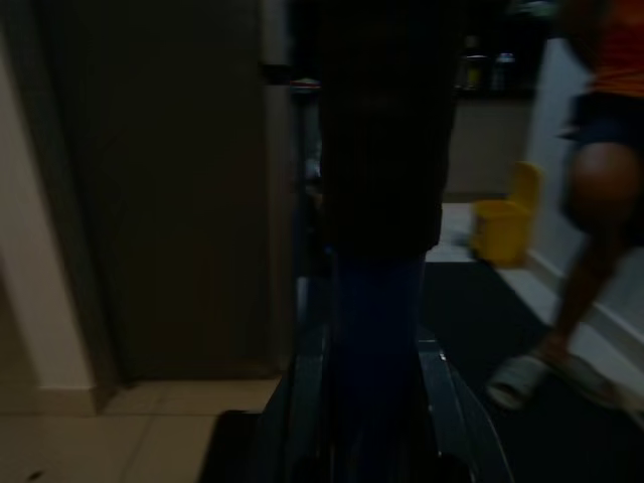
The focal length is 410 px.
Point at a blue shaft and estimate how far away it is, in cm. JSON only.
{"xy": [376, 294], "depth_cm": 7.0}
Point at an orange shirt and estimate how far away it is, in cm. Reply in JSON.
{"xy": [620, 64], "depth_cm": 92.8}
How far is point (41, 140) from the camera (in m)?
0.871
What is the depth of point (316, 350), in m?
0.081
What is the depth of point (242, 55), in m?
0.906
